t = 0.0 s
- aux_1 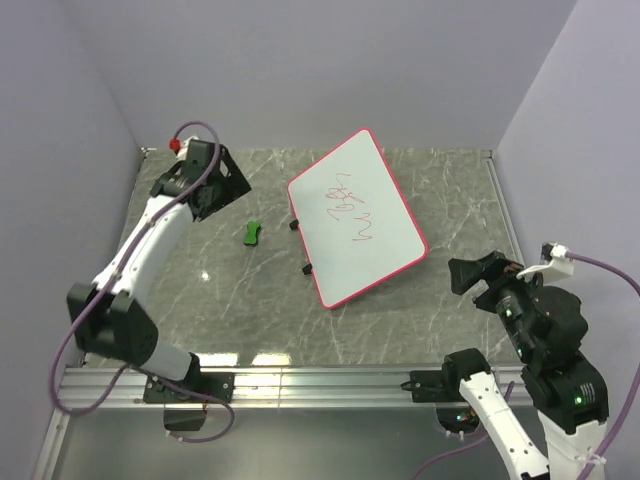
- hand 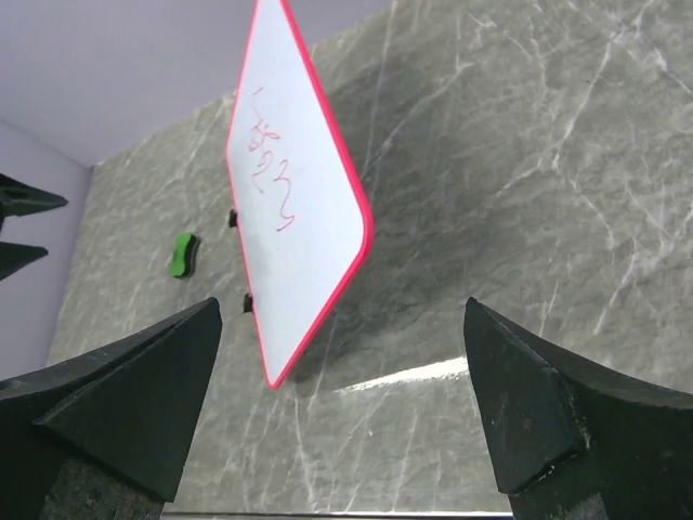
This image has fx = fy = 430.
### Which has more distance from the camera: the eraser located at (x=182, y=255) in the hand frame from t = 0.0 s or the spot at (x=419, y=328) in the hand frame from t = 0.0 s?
The eraser located at (x=182, y=255) in the hand frame from t = 0.0 s is further.

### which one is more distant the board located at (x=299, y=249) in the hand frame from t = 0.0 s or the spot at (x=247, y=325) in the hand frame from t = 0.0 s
That's the spot at (x=247, y=325) in the hand frame from t = 0.0 s.

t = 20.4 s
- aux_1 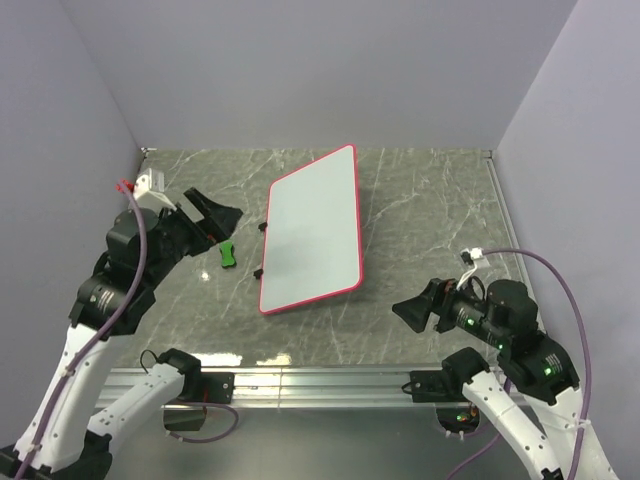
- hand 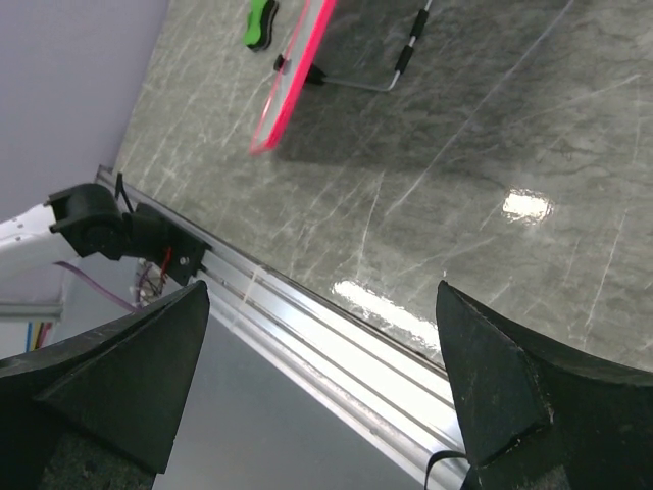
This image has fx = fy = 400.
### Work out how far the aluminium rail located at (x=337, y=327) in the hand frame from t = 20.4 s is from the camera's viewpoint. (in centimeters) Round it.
The depth is 41 centimetres.

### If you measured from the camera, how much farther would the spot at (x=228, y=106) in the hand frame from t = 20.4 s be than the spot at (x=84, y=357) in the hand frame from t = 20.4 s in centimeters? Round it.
50 centimetres behind.

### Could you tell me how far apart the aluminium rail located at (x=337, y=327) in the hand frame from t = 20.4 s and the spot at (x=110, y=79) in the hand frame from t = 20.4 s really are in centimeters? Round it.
66 centimetres

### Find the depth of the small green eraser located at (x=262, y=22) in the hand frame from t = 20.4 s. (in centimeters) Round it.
Somewhere near 54 centimetres.

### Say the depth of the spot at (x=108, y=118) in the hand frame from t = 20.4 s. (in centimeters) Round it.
Around 76 centimetres.

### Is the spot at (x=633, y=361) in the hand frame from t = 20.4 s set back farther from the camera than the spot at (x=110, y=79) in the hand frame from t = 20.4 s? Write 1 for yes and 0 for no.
0

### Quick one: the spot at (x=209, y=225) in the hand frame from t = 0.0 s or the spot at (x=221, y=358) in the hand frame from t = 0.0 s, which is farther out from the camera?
I'd go with the spot at (x=209, y=225) in the hand frame from t = 0.0 s.

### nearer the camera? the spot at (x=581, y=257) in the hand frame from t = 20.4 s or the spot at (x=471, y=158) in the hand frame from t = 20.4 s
the spot at (x=581, y=257) in the hand frame from t = 20.4 s

